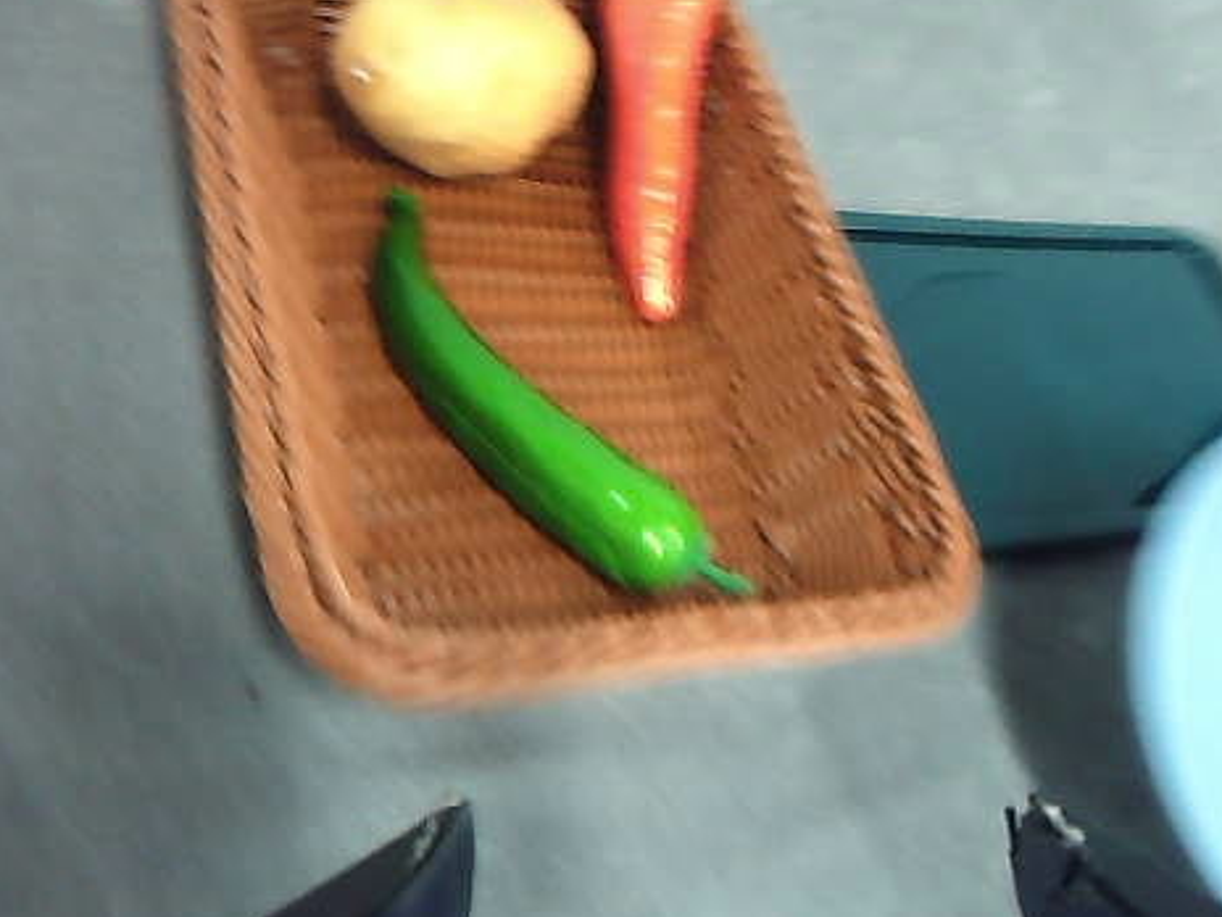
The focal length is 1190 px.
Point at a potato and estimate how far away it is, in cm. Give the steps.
Pixel: (462, 61)
Edge pixels: (330, 71), (593, 71)
Size in the image = 593 - 330 = 263 px
Actual size ~ 8.6 cm
Depth = focal length * actual size / size in the image = 1190 * 8.6 / 263 = 38.9 cm
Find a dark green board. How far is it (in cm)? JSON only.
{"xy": [1060, 357], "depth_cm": 50.8}
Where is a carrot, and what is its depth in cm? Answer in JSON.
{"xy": [654, 122], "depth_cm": 41.0}
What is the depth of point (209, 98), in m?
0.324
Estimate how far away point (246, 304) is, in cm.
29.7
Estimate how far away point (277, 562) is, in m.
0.267
